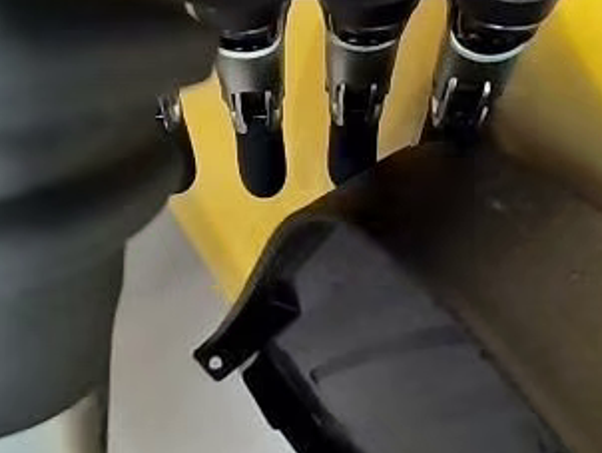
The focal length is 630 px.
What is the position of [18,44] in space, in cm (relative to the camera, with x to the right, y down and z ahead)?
(-1.8, -1.2, 4.3)

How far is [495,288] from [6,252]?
0.077 meters

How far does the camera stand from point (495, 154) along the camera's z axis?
0.130 metres

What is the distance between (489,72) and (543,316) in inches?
1.89

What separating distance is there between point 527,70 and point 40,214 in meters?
0.110

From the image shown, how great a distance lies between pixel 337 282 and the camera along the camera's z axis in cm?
24.1

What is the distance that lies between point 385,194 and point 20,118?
0.293ft

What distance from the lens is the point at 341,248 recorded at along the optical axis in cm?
22.2

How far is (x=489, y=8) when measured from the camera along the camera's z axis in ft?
0.334

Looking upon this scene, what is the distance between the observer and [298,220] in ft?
0.477

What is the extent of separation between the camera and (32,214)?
0.048 metres

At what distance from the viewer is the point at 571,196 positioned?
0.386 ft

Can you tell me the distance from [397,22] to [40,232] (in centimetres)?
8.8

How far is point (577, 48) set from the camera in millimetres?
119

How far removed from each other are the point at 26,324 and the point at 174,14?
0.095ft

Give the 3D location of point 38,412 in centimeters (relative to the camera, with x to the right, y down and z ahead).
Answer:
(-2.5, 1.8, 6.0)

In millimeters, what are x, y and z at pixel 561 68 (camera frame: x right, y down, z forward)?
(50, -30, 124)

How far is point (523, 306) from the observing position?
0.101m
